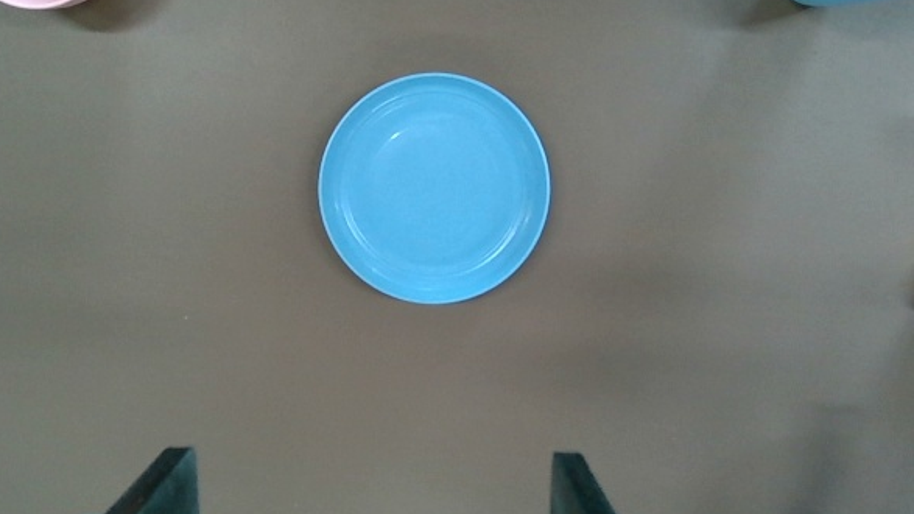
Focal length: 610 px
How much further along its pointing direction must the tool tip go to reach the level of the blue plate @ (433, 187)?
That'd be 0.381 m.

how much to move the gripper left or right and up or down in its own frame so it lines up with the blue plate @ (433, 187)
Move 0.027 m right and 0.069 m up.

